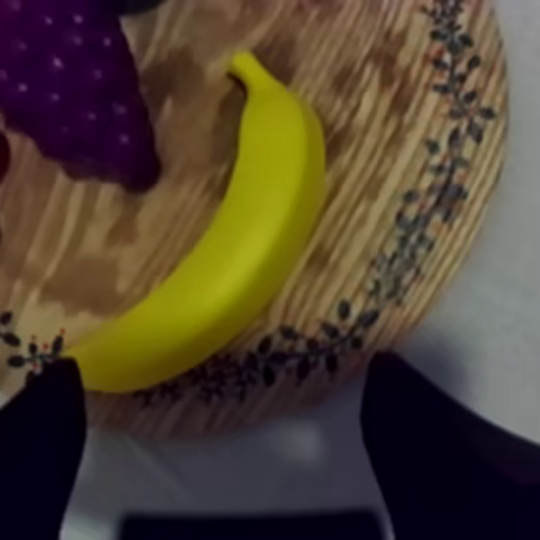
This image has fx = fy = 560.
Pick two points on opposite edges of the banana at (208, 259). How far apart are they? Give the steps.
Physical size: about 13.5 cm
Endpoints: (134, 391), (299, 100)
Apparent size = sqrt((299 - 134)^2 + (391 - 100)^2) = 335 px
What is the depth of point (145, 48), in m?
0.257
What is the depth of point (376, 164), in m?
0.231
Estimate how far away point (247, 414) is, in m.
0.230
